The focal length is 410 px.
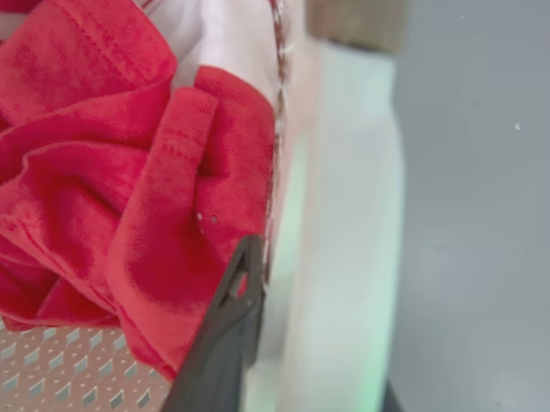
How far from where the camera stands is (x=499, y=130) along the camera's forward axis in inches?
9.81

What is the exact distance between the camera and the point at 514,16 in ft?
0.803

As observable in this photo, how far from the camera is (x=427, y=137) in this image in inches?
9.92

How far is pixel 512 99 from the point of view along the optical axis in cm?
25.1

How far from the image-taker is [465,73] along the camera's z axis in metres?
0.255

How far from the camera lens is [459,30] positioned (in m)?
0.250

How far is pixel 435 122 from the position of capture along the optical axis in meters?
0.254

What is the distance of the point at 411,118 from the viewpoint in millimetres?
255
